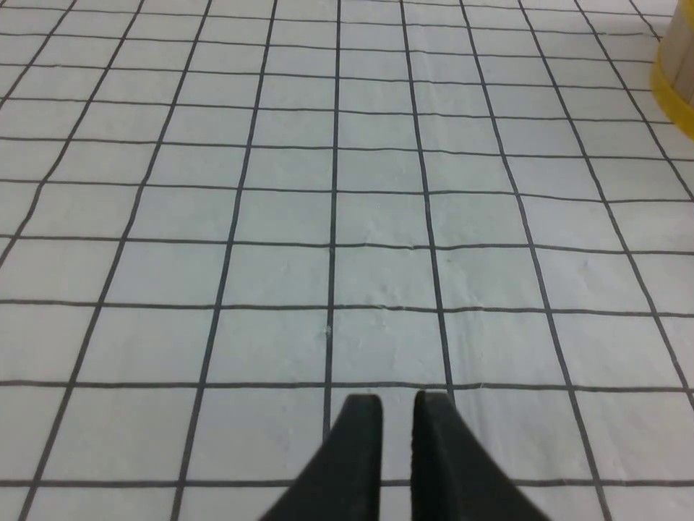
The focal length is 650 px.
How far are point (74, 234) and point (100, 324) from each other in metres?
0.059

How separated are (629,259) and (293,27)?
287mm

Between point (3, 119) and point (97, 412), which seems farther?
point (3, 119)

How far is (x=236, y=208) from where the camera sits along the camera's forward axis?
1.066 ft

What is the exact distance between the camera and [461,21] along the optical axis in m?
0.486

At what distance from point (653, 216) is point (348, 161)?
0.163 meters

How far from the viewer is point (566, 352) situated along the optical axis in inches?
10.52

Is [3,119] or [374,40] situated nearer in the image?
[3,119]

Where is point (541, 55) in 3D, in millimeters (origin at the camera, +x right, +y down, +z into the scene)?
(136, -144, 456)

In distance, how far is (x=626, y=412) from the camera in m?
0.247

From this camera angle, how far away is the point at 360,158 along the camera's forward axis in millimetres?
359

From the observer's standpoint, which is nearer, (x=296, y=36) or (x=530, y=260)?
(x=530, y=260)

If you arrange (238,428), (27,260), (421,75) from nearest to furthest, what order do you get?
1. (238,428)
2. (27,260)
3. (421,75)

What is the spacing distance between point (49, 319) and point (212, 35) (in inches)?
10.09

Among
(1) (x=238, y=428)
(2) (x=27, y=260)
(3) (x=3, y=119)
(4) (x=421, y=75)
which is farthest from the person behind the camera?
(4) (x=421, y=75)

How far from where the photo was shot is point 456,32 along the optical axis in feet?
1.550

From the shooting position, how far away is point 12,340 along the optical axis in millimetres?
262

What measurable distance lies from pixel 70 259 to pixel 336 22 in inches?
10.73

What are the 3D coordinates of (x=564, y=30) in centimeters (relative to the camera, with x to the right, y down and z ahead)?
(16.2, -17.2, 48.5)

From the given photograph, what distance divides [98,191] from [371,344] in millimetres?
162

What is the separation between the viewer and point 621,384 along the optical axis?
10.11 inches

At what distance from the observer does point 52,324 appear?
0.883 feet

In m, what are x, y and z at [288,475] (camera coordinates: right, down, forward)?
(-0.020, 0.074, 0.225)
